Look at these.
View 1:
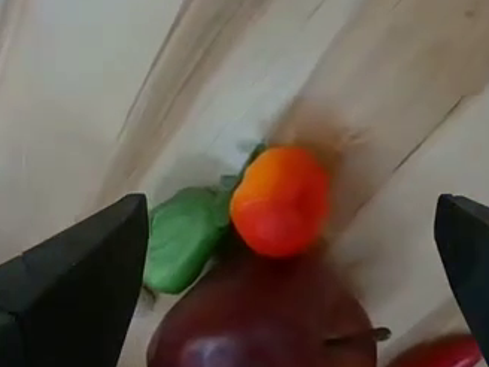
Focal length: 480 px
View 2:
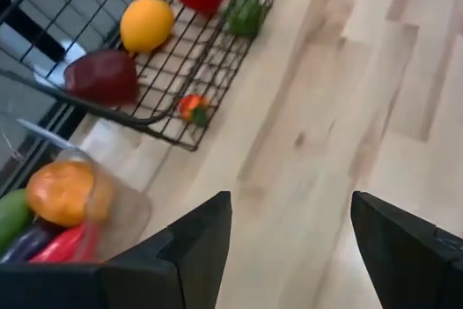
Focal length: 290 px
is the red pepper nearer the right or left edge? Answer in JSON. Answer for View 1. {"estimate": "right"}
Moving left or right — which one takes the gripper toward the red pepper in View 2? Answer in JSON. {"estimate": "left"}
